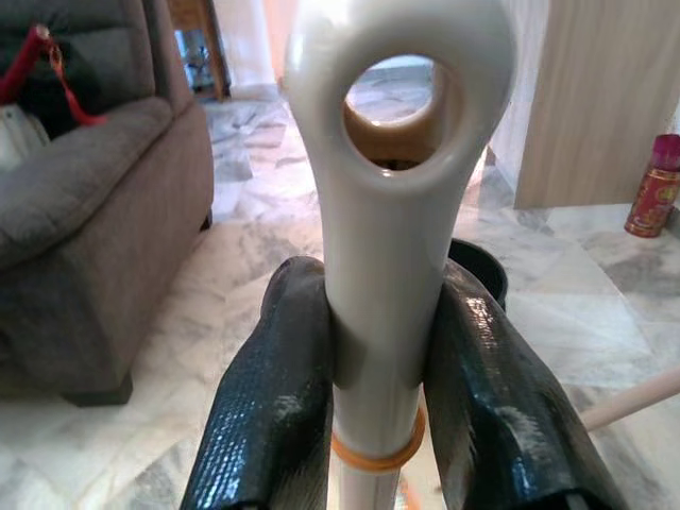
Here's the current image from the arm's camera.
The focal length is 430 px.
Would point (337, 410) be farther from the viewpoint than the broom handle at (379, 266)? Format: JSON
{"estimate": true}
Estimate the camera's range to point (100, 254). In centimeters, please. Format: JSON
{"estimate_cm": 86.2}
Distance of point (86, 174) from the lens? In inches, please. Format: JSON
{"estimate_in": 33.8}
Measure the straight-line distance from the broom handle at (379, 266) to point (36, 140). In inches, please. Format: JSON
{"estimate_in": 49.1}
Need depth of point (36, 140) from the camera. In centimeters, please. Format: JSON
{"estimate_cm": 103.4}
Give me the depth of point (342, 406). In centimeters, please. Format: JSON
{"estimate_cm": 9.6}
